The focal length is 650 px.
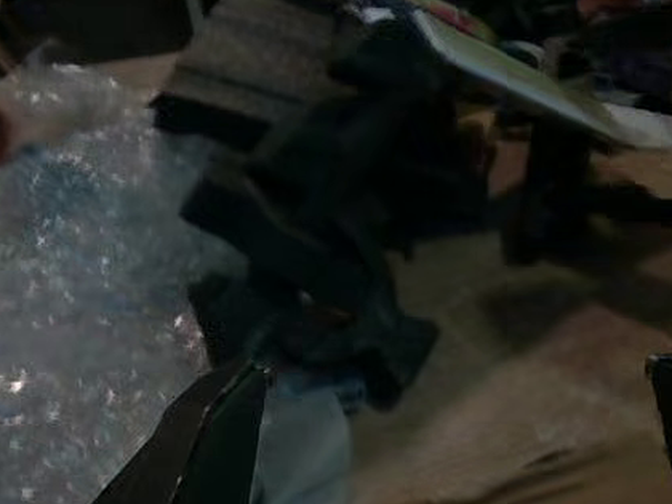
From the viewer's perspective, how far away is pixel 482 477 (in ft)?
0.646

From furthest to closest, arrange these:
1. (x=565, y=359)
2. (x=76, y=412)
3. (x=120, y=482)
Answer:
(x=565, y=359), (x=76, y=412), (x=120, y=482)

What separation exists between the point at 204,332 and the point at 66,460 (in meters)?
0.052

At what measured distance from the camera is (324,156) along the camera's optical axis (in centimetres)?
22.2

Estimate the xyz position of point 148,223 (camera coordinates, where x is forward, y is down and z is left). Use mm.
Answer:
(241, -10, 66)

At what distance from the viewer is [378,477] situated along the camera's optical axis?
0.663 feet

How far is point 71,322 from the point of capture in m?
0.203

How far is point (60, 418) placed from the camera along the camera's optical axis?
0.176m

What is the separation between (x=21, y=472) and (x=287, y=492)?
2.68 inches

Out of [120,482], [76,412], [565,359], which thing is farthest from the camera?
[565,359]

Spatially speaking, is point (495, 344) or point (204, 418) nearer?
point (204, 418)

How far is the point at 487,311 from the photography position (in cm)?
26.5

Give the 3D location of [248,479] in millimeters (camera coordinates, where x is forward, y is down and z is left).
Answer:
(96, 34, 13)

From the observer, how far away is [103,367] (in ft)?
0.631

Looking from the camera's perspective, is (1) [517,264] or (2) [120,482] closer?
(2) [120,482]

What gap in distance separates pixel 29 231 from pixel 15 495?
9.9 centimetres

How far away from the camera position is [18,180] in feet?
0.812

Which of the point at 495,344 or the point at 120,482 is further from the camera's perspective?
the point at 495,344

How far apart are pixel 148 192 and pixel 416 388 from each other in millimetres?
122

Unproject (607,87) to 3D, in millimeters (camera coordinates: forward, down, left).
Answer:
(438, -114, -186)

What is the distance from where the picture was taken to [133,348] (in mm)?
200

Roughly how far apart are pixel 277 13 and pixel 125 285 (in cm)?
20.9

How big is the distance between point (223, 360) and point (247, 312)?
16 mm
